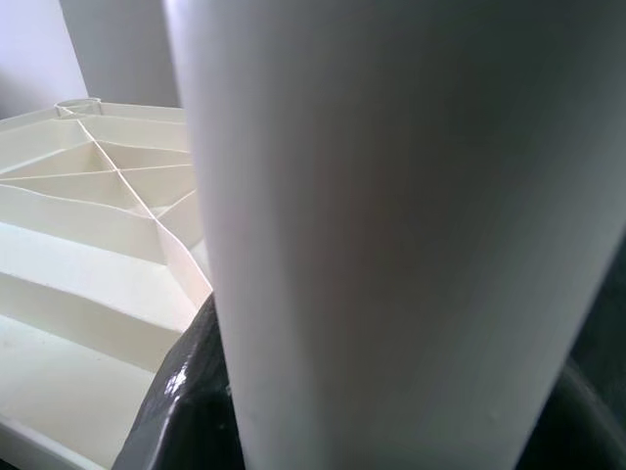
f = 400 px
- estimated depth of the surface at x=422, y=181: 4.6 centimetres.
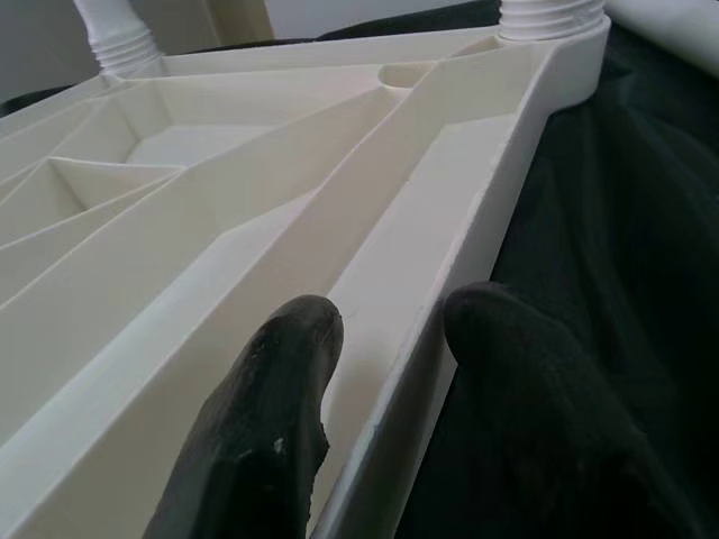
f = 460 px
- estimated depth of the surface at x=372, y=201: 18.9 centimetres.
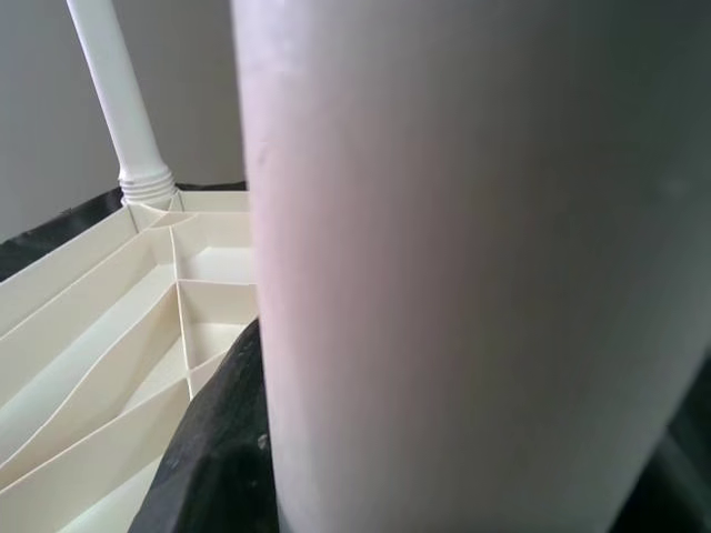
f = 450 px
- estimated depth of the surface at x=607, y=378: 5.4 centimetres.
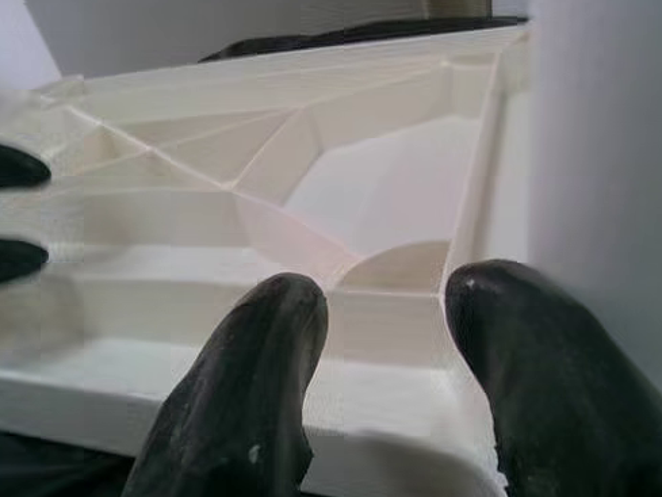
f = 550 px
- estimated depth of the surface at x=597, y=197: 7.9 centimetres.
